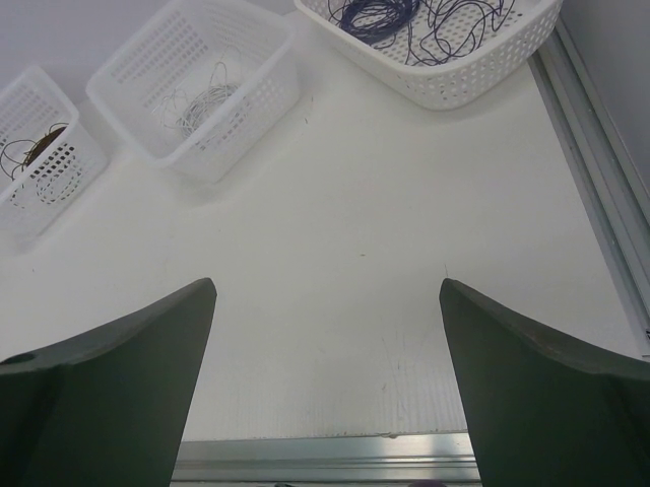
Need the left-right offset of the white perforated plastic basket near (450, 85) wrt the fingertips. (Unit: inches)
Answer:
Around 5.3 in right.
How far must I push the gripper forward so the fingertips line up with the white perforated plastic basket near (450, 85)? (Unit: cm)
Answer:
About 33.1 cm.
